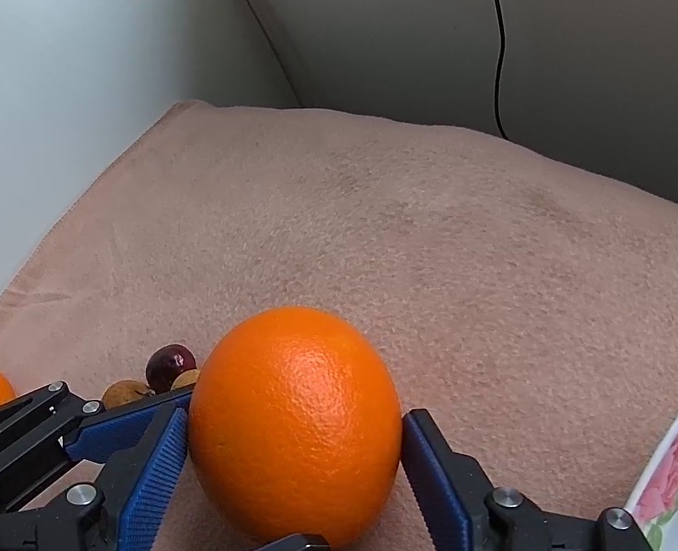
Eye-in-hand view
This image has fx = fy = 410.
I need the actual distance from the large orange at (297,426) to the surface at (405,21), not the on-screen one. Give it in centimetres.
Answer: about 34 centimetres
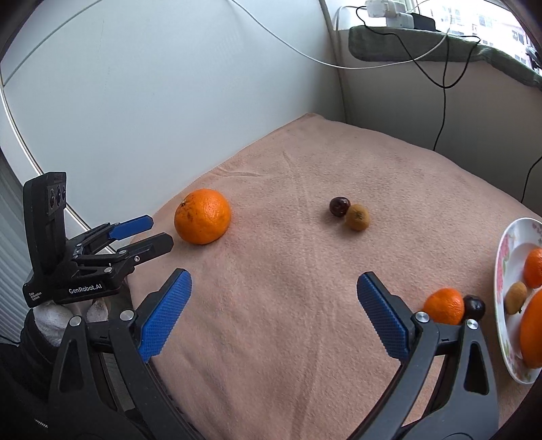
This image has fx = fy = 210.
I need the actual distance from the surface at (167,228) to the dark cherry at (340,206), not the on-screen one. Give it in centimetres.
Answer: about 25 centimetres
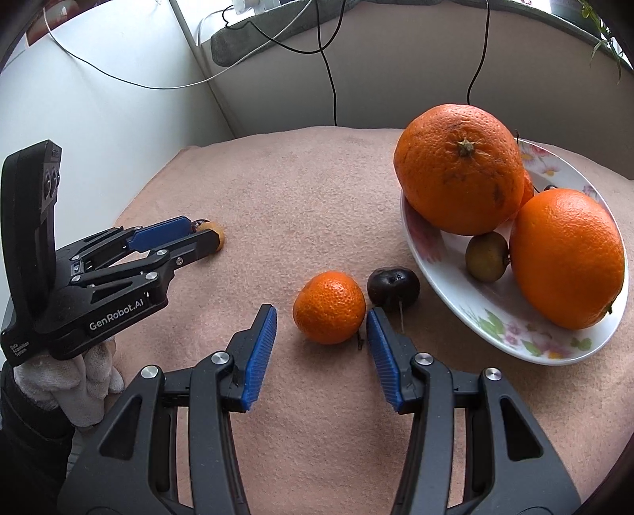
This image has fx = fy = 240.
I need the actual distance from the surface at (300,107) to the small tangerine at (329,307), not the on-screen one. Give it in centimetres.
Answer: about 41 centimetres
